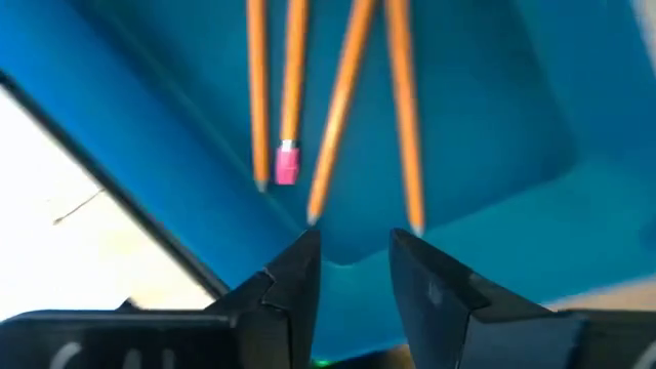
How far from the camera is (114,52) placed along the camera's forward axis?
0.18 meters

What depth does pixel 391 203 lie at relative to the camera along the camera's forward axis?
0.21 metres

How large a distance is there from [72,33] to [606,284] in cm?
27.1

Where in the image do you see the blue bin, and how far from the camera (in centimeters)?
[492,123], 17.0 centimeters

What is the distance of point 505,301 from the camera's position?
6.2 centimetres

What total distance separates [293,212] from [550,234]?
0.15 metres

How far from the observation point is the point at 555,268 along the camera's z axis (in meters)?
0.16

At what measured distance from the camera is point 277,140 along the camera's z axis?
0.20 m

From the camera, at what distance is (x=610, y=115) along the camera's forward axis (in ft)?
0.46

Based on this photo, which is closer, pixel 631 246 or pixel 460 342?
pixel 460 342

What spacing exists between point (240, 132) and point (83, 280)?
252 millimetres

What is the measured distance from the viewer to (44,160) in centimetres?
25.2

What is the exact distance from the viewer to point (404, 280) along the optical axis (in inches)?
3.52

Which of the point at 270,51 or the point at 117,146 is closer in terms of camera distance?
the point at 117,146

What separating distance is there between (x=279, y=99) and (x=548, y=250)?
0.16 meters

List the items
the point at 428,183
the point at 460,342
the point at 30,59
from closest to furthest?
the point at 460,342 → the point at 30,59 → the point at 428,183

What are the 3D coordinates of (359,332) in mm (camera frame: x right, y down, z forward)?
(17, 84, 192)

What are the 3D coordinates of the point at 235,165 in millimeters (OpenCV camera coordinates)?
(-60, -14, 212)
